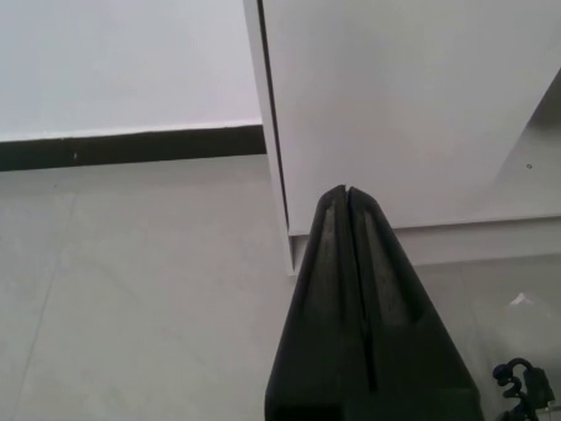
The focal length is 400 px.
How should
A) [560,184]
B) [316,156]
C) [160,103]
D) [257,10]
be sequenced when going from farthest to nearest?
[160,103]
[560,184]
[316,156]
[257,10]

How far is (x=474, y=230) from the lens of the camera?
23.12 inches

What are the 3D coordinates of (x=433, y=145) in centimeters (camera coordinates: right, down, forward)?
(14.3, -6.1, 36.6)

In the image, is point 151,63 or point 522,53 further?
point 151,63

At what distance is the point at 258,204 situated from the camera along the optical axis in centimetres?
65.8

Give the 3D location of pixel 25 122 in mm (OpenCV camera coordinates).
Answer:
(-387, -133, 646)

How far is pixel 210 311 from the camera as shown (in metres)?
0.57

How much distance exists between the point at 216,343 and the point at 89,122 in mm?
390

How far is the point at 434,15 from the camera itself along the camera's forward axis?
0.862 feet

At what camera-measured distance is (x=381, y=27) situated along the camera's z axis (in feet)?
0.88

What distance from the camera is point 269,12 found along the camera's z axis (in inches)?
10.18

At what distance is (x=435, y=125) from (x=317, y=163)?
0.367ft

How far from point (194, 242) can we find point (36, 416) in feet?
0.95

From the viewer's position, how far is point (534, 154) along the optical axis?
50.4 cm

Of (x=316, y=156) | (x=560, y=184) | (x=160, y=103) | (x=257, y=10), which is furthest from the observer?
(x=160, y=103)

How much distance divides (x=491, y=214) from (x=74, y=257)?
0.59 meters

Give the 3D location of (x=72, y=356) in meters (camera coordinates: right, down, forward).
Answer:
(-0.274, 0.193, 0.551)

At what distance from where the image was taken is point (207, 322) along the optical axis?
1.844 ft

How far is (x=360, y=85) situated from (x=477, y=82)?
94 millimetres

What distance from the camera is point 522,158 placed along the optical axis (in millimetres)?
504

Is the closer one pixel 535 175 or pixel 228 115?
pixel 535 175

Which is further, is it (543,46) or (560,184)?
(560,184)

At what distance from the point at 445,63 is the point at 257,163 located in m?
0.44
